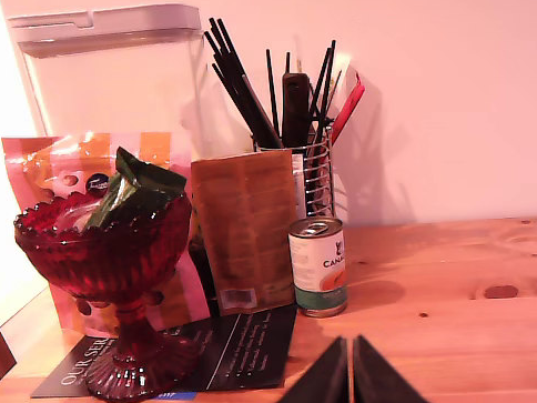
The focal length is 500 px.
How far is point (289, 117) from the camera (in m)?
0.571
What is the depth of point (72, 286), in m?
0.366
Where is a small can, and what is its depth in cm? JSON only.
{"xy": [316, 239], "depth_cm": 47.6}
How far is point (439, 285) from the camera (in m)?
0.593
